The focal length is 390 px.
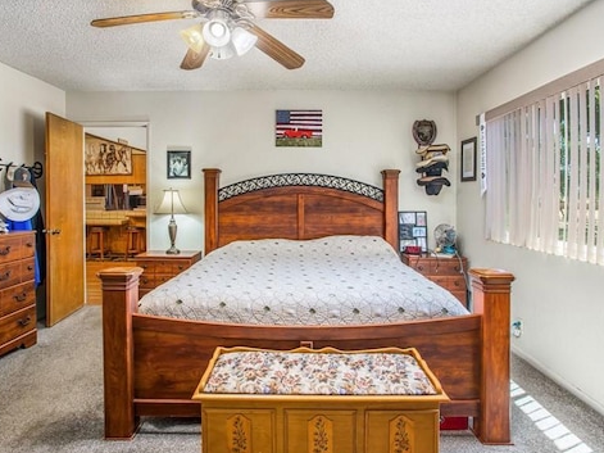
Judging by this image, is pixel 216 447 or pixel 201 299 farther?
pixel 201 299

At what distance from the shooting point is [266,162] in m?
4.23

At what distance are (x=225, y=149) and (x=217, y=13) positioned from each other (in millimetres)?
2286

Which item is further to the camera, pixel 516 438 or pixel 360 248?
pixel 360 248

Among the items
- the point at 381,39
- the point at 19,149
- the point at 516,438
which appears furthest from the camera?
the point at 19,149

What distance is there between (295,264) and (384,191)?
5.25 ft

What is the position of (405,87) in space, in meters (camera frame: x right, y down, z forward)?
(1.10, -1.49, 4.16)

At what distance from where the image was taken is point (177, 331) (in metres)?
2.02

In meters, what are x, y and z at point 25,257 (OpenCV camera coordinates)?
(-2.34, 0.26, 3.13)

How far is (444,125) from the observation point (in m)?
4.34

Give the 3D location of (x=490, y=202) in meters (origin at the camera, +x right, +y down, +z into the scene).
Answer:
(1.72, -0.23, 3.67)

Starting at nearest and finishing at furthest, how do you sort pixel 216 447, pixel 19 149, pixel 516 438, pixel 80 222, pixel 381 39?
pixel 216 447, pixel 516 438, pixel 381 39, pixel 19 149, pixel 80 222

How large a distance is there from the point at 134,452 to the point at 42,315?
2.83 metres

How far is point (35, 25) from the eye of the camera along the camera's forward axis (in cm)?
256

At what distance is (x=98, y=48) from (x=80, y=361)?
2499mm

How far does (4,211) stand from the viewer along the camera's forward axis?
10.8 feet

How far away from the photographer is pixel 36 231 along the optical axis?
3.59 m

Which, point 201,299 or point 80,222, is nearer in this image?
point 201,299

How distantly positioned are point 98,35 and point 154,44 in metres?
0.40

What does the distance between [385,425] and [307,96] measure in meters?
3.54

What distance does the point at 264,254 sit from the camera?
11.7ft

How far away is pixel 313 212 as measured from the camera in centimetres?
413

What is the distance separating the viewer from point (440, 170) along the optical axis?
4205mm
